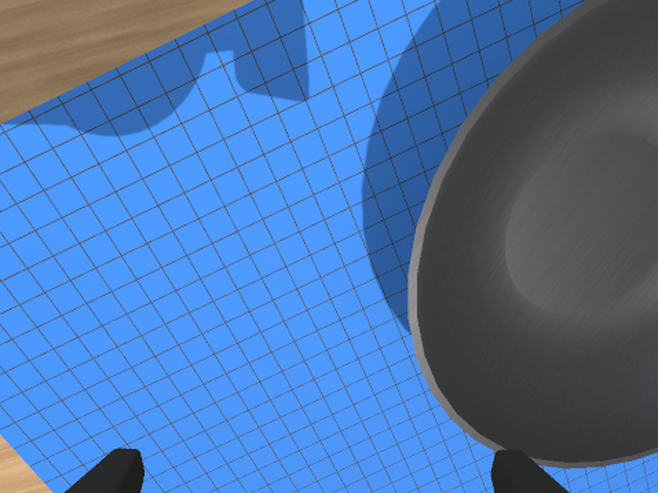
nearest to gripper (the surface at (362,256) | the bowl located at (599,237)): the surface at (362,256)
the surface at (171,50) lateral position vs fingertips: left 4.6cm
